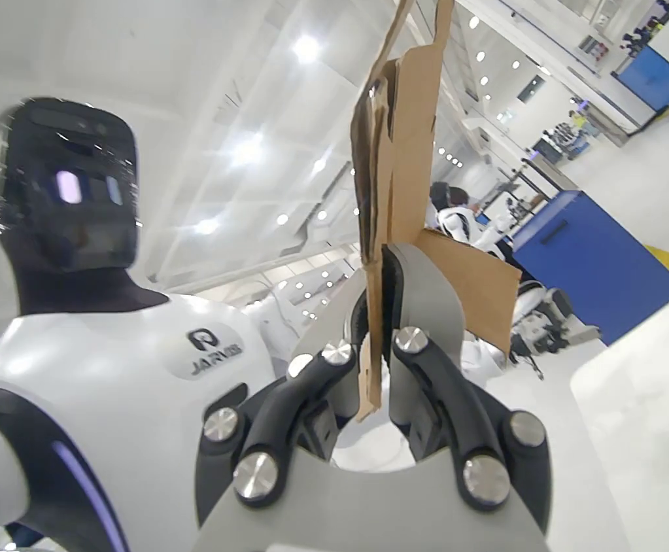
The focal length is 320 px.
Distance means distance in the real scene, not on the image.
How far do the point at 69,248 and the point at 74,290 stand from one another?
0.049 meters

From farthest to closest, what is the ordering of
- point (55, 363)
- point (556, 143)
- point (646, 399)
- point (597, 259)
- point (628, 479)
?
point (556, 143)
point (597, 259)
point (646, 399)
point (628, 479)
point (55, 363)

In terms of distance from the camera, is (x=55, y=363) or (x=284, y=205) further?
(x=284, y=205)

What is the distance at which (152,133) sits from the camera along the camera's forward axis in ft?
11.704

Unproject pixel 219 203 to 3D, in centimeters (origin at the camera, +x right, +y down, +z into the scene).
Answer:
(-172.3, -112.3, 494.6)

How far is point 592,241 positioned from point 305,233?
5.756 meters

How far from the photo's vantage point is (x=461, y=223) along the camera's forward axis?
2.391 meters

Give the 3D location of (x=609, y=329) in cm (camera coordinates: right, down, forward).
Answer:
(121.3, 23.7, 126.0)

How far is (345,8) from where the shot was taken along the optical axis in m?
3.725

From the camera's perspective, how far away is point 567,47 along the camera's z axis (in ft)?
12.739

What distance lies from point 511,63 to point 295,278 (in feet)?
19.796

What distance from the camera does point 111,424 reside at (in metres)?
0.286

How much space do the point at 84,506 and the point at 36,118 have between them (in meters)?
0.400

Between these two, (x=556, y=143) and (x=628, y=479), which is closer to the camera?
(x=628, y=479)

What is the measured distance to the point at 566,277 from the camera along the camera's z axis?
1.285 m

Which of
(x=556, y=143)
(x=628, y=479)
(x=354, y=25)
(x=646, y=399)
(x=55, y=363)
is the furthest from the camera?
(x=556, y=143)

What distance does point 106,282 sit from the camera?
0.406 metres

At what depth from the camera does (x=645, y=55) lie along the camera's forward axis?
3.616m

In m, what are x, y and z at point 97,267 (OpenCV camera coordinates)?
(-0.292, -0.010, 0.406)

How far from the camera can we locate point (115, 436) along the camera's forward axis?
0.285 m

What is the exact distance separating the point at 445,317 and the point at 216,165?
15.800 ft

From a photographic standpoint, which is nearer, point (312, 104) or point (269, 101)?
point (269, 101)

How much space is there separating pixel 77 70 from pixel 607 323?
13.868 ft
